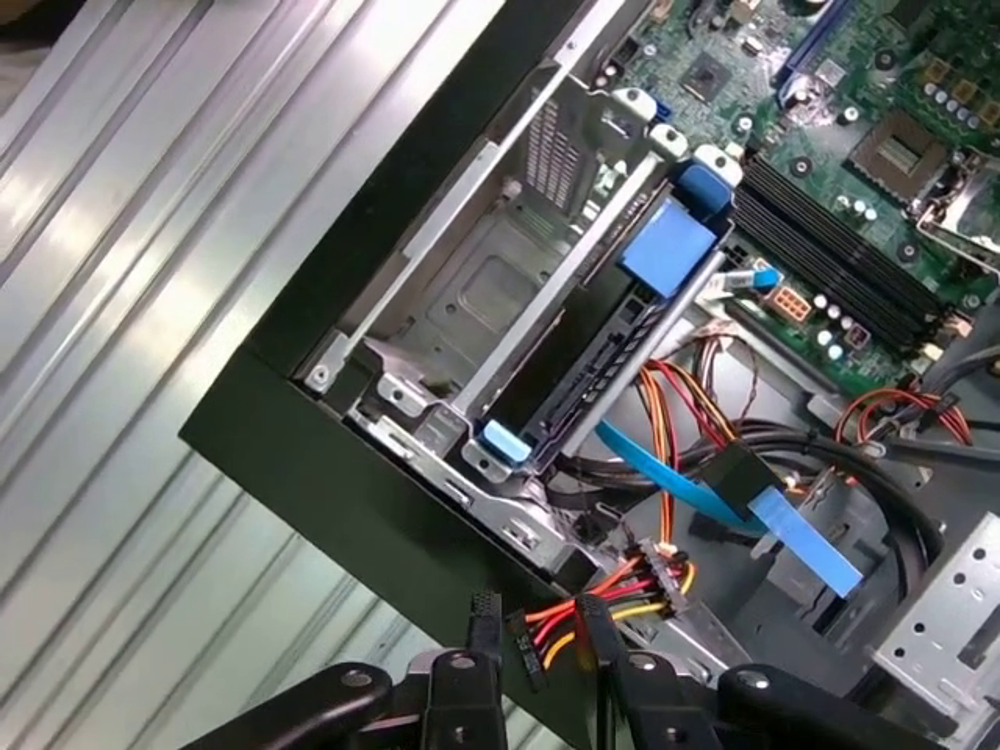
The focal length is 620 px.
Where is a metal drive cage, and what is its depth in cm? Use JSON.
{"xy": [469, 289], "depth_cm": 36.2}
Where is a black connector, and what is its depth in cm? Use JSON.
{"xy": [524, 646], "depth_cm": 17.6}
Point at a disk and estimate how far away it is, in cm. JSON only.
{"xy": [610, 350], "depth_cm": 21.0}
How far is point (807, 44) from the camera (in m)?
0.340
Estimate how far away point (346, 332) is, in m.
0.196
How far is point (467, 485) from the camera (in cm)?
19.5
